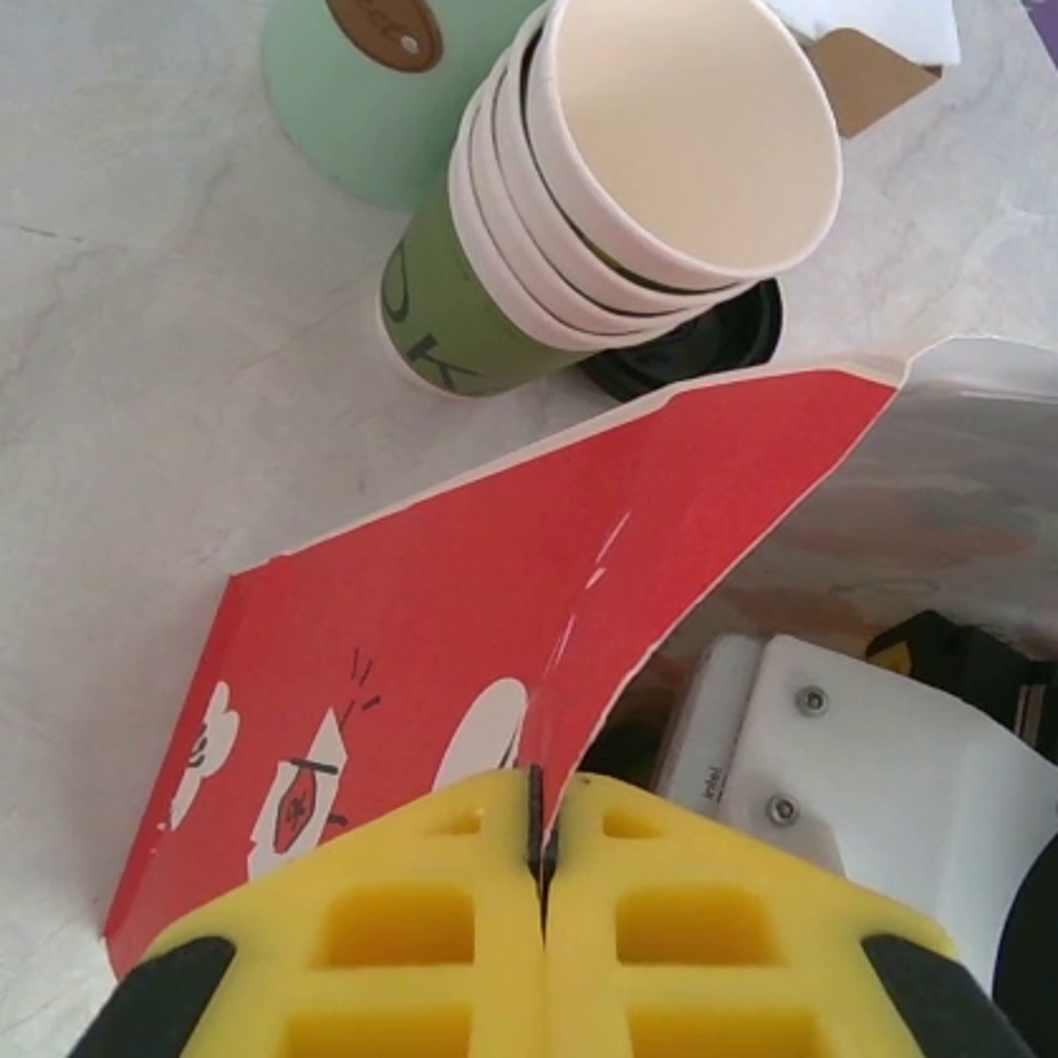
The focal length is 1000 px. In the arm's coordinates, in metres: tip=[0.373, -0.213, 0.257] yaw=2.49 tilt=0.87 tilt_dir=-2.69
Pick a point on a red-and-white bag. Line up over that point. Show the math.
Red-and-white bag: at (503, 604)
Spot straight below the gripper: (177, 786)
Error right in the image ≈ 0.005 m
Error up in the image ≈ 0.024 m
Image right, in the arm's axes = (cos(yaw), sin(yaw)) = (cos(2.49), sin(2.49)) = (-0.795, 0.606)
Image up, in the arm's axes = (-sin(yaw), cos(yaw)) = (-0.606, -0.795)
Move = error right * image right + error up * image up = 0.005 * (-0.795, 0.606) + 0.024 * (-0.606, -0.795) = (-0.019, -0.016) m
New position = tip + move = (0.373, -0.213) + (-0.019, -0.016) = (0.354, -0.229) m
Length of the move = sqrt((-0.019)^2 + (-0.016)^2) = 0.025 m
Lined up to begin with (within 0.02 m)? 0.025 >= 0.02, so no
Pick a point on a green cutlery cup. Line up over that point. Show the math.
Green cutlery cup: at (352, 21)
Spot straight below the gripper: (177, 786)
Error right in the image ≈ 0.020 m
Error up in the image ≈ 0.219 m
Image right, in the arm's axes = (cos(yaw), sin(yaw)) = (cos(2.49), sin(2.49)) = (-0.795, 0.606)
Image up, in the arm's axes = (-sin(yaw), cos(yaw)) = (-0.606, -0.795)
Move = error right * image right + error up * image up = 0.020 * (-0.795, 0.606) + 0.219 * (-0.606, -0.795) = (-0.149, -0.162) m
New position = tip + move = (0.373, -0.213) + (-0.149, -0.162) = (0.224, -0.375) m
Length of the move = sqrt((-0.149)^2 + (-0.162)^2) = 0.220 m
Lined up to begin with (within 0.02 m)? 0.220 >= 0.02, so no
